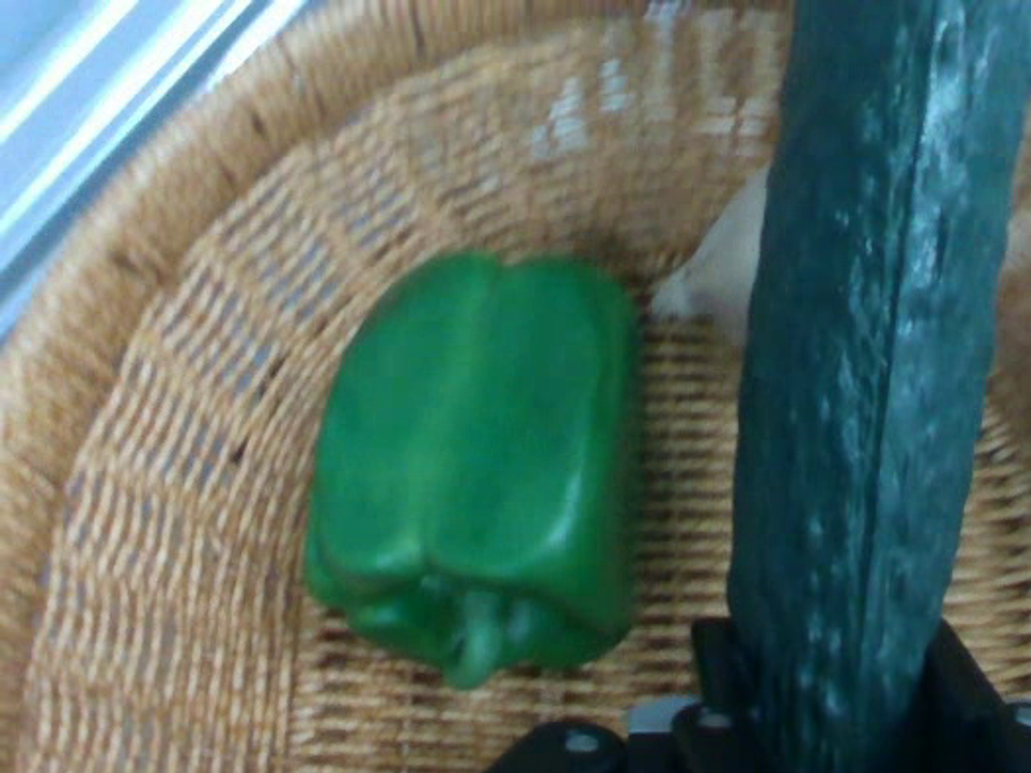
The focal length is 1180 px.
If you stretched a string from the wicker basket near x=203, y=734 straight to the green pepper near x=474, y=495, how long would it be (meters)? No need to be exact.
0.09 m
Would a 0.03 m slot accommodate the green pepper near x=474, y=495 widthwise? Answer yes or no.
No.
What is the longest measurement of the green pepper near x=474, y=495 (meters)? No need to be exact.
I'd say 0.09 m.
